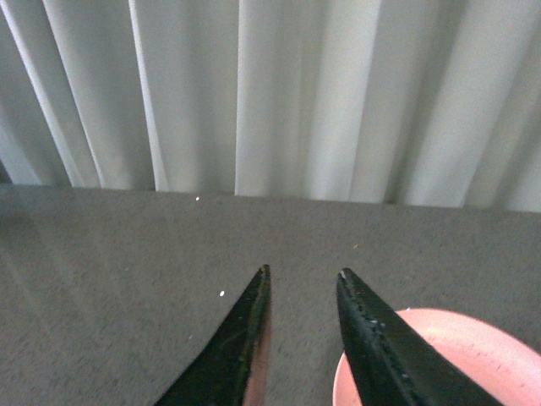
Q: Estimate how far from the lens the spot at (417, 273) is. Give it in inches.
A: 17.8 in
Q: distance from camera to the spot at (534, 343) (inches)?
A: 14.3 in
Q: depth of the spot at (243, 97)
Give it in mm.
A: 496 mm
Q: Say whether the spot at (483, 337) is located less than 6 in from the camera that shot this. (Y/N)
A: N
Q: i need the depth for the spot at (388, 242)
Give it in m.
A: 0.507 m
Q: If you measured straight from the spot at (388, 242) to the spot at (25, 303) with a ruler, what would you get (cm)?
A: 49.6 cm
